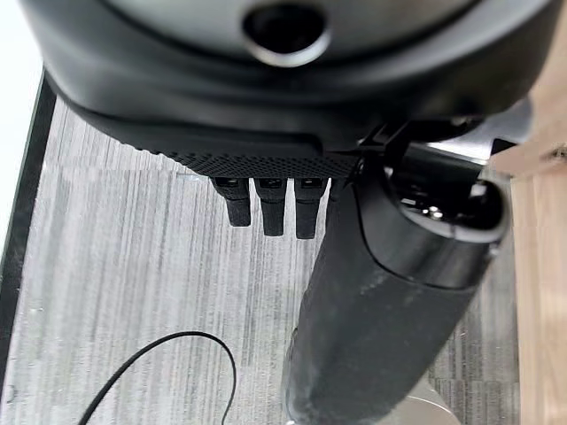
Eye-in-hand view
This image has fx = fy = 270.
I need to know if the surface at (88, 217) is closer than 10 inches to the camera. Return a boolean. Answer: False
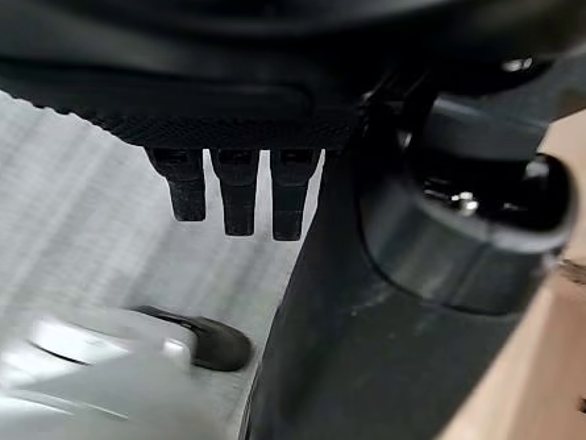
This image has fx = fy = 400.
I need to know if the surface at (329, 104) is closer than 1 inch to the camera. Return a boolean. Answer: False
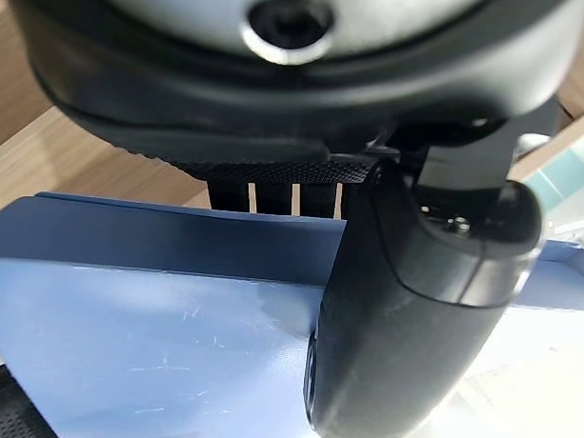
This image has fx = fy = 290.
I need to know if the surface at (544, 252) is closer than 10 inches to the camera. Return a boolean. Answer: True
